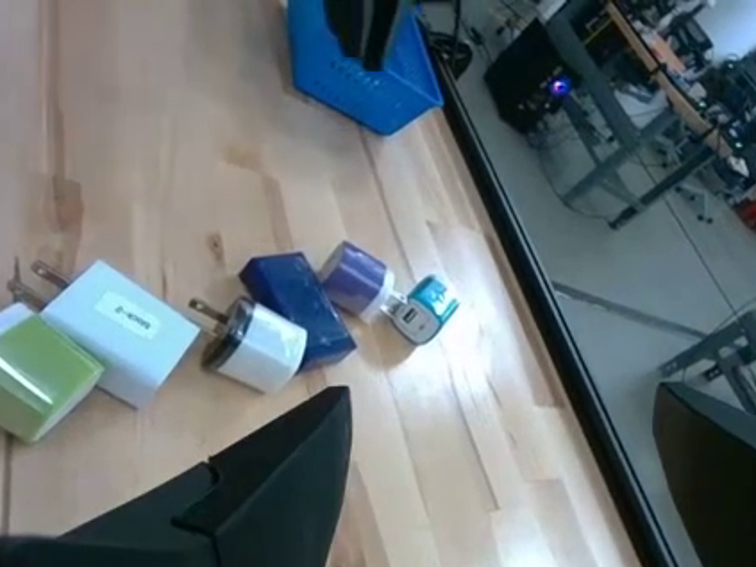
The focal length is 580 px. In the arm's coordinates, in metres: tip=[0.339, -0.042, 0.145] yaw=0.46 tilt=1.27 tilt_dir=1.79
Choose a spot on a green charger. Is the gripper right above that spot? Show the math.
Green charger: pixel (15, 369)
Spot straight below the gripper: below the picture
Gap right in the picture ≈ -0.090 m
Gap up in the picture ≈ 0.051 m
Picture right, in the arm's axes = (cos(yaw), sin(yaw)) = (cos(0.46), sin(0.46)) = (0.896, 0.444)
Picture up, in the arm's axes = (-sin(yaw), cos(yaw)) = (-0.444, 0.896)
Move = gap right × picture right + gap up × picture up = -0.090 × (0.896, 0.444) + 0.051 × (-0.444, 0.896) = (-0.103, 0.006) m
Goal = tip + move = (0.339, -0.042) + (-0.103, 0.006) = (0.236, -0.036) m
Length of the move = √((-0.103)² + 0.006²) = 0.103 m
Lined up (within 0.02 m)? 0.103 ≥ 0.02, so no
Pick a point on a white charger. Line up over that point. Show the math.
White charger: pixel (254, 351)
Spot straight below the gripper: below the picture
Gap right in the picture ≈ -0.023 m
Gap up in the picture ≈ 0.102 m
Picture right, in the arm's axes = (cos(yaw), sin(yaw)) = (cos(0.46), sin(0.46)) = (0.896, 0.444)
Picture up, in the arm's axes = (-sin(yaw), cos(yaw)) = (-0.444, 0.896)
Move = gap right × picture right + gap up × picture up = -0.023 × (0.896, 0.444) + 0.102 × (-0.444, 0.896) = (-0.066, 0.081) m
Goal = tip + move = (0.339, -0.042) + (-0.066, 0.081) = (0.273, 0.039) m
Length of the move = √((-0.066)² + 0.081²) = 0.104 m
Lined up to begin with (within 0.02 m)? 0.104 ≥ 0.02, so no
